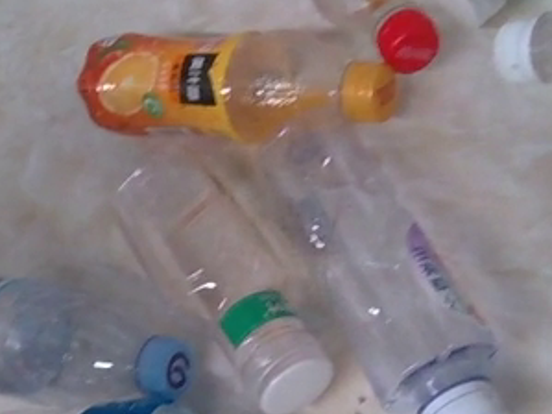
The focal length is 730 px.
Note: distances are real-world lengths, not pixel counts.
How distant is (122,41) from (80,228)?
0.418 feet

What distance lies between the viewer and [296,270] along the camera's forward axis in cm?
39.4

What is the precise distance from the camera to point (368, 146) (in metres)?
0.41

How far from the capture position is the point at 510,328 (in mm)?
323

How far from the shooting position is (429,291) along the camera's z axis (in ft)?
0.98

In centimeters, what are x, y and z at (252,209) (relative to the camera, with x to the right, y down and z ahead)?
(-1.4, 0.2, 43.0)

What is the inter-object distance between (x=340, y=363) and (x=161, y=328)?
0.12m

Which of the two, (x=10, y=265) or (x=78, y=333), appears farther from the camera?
(x=10, y=265)

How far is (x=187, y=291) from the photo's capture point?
0.43 meters

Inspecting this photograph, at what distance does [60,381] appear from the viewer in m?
0.39

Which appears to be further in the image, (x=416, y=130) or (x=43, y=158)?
(x=43, y=158)

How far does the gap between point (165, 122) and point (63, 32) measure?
22.1 centimetres

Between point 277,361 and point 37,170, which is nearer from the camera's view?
point 277,361

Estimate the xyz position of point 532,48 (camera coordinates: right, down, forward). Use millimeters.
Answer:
(119, -73, 350)

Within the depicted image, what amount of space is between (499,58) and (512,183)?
2.41 inches

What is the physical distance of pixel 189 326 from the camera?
0.41 m

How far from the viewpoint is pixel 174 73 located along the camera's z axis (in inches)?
16.75

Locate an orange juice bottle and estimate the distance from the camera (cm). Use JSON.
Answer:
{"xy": [229, 84], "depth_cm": 39.9}
